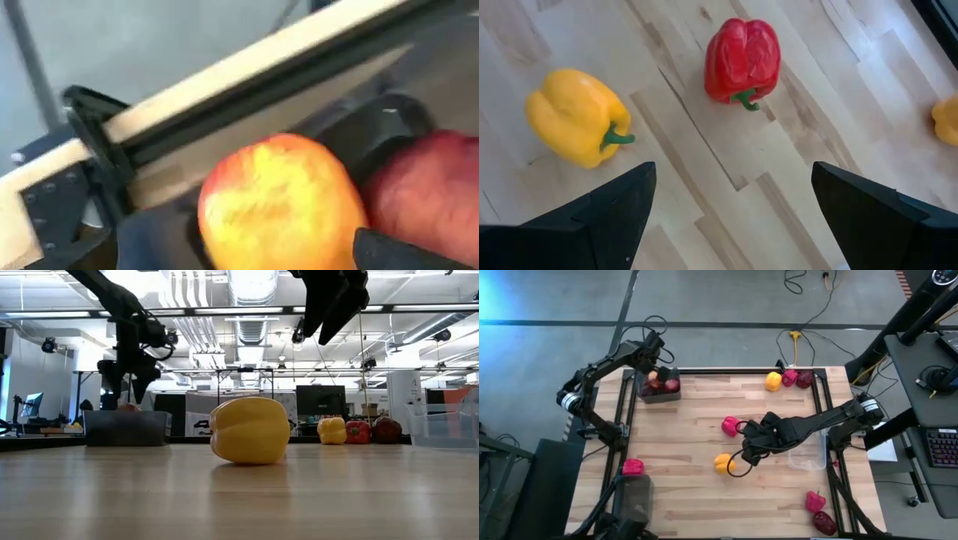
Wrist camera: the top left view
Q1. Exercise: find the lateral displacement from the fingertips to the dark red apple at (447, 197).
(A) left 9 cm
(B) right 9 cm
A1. B

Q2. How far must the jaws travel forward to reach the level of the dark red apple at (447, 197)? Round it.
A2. 3 cm.

